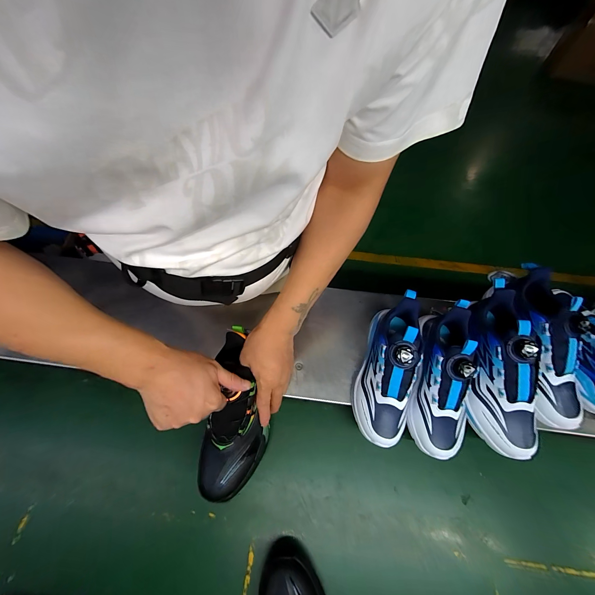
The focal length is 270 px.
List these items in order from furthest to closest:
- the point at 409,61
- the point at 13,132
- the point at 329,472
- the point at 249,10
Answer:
the point at 329,472 > the point at 409,61 > the point at 13,132 > the point at 249,10

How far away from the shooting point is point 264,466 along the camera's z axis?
0.466 metres

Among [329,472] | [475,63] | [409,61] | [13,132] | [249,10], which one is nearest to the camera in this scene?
[249,10]

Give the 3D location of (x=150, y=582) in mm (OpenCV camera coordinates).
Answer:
(-220, 426, 396)

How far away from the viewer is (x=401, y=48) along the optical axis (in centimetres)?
18.2

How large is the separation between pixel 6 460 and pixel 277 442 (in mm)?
470

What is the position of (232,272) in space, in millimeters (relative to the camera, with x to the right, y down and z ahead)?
(-77, -29, 315)

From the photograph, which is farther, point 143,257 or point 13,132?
point 143,257

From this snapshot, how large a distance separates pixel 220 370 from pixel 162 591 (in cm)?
35.1

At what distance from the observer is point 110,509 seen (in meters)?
0.432

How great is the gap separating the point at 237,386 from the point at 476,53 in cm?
43.8

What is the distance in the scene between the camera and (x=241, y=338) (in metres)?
0.416

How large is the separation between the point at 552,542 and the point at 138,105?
0.757 meters

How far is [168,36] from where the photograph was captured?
13.1 cm

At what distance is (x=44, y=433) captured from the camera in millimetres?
480

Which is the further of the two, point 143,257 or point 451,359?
point 451,359

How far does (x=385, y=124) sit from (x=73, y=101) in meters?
0.232

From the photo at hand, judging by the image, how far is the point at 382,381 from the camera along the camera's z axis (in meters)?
0.431

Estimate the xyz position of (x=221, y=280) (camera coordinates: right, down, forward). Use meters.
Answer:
(-0.090, -0.020, 0.317)

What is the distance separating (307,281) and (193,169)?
208 mm

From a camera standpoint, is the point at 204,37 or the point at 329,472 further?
the point at 329,472

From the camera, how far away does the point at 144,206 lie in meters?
0.233

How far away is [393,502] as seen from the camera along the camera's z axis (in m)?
0.445
